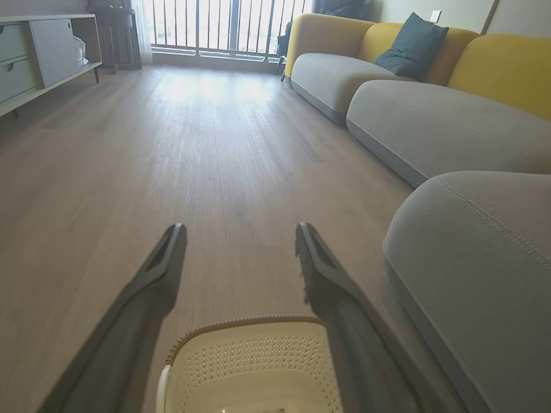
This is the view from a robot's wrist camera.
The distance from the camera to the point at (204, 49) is 3053 millimeters.
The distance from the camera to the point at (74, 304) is 579 millimeters.
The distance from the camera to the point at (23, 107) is 1443 millimeters.
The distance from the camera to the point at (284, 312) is 657 millimeters.
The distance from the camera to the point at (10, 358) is 469 millimeters.
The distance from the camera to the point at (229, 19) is 2952 millimeters.
